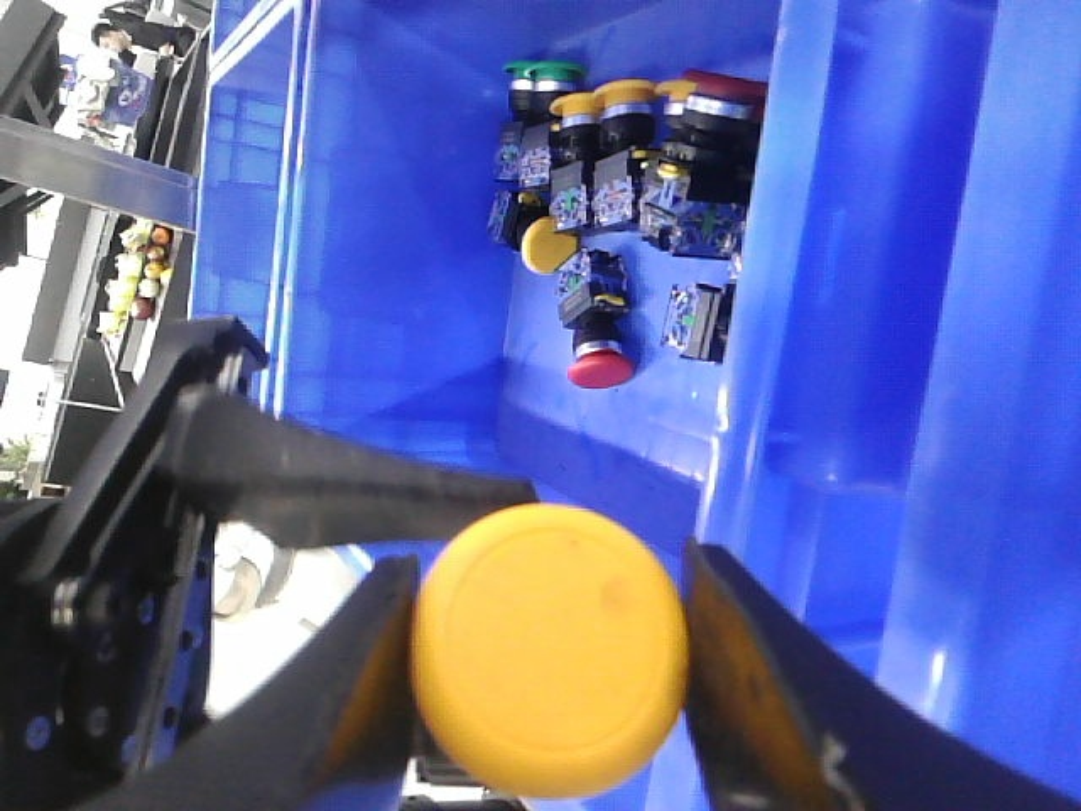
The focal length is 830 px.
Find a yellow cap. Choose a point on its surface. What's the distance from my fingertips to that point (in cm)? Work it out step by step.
Where the fingertips would meet: at (556, 614), depth ≈ 11.7 cm
Yellow cap: at (549, 629), depth ≈ 9.9 cm
Forward = object depth - fingertip depth = 9.9 - 11.7 = -1.8 cm
Right of the fingertips ≈ -0.1 cm
Down from the fingertips ≈ -0.3 cm
Straight-line distance = √(forward² + right² + down²) = √((-1.8)² + (-0.1)² + (-0.3)²) = 1.8 cm
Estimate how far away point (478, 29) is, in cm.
52.9
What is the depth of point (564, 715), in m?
0.096
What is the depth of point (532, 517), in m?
0.109
